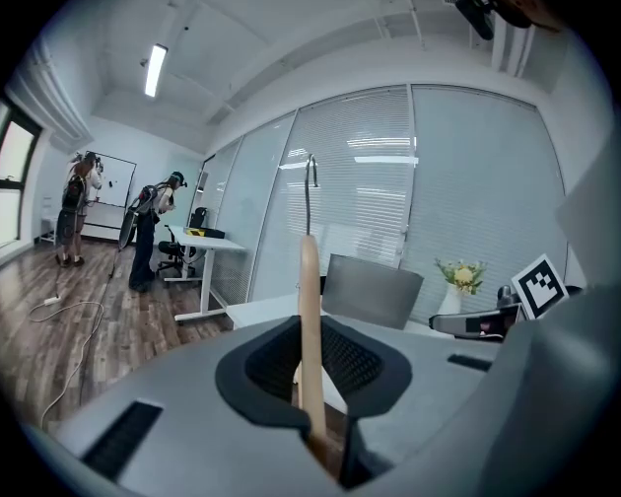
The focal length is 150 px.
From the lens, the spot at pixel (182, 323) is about 106 centimetres away.
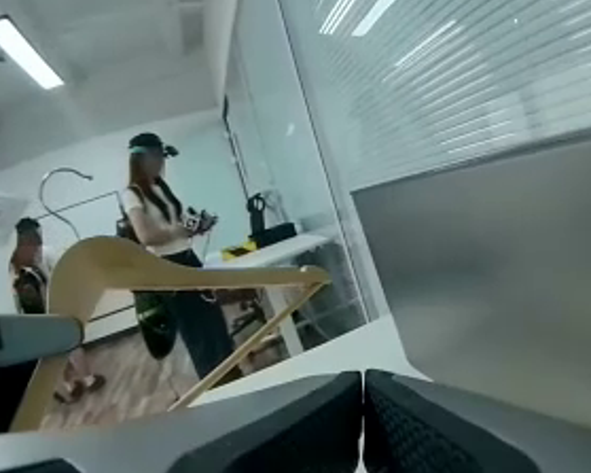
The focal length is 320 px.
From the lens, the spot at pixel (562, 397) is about 16 centimetres away.
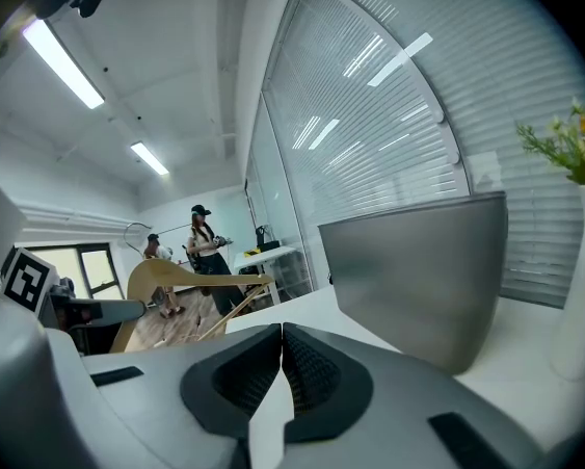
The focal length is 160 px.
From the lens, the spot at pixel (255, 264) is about 132 centimetres away.
